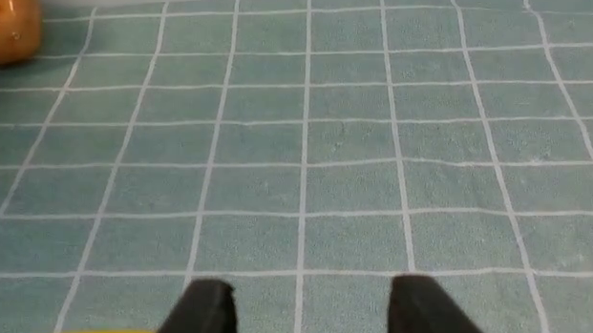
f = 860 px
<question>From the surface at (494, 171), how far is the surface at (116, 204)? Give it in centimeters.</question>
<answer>17.8 cm</answer>
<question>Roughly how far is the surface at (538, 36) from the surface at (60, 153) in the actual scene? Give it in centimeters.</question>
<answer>28.3 cm</answer>
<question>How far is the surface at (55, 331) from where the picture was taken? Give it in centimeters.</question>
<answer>34.2 cm</answer>
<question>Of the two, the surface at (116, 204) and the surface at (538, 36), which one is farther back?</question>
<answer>the surface at (538, 36)</answer>
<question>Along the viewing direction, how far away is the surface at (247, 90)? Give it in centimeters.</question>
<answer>48.9 cm</answer>
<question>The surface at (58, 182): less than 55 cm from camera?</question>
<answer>yes</answer>
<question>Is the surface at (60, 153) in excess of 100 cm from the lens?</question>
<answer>no</answer>
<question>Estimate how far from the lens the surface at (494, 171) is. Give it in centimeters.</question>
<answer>40.9 cm</answer>
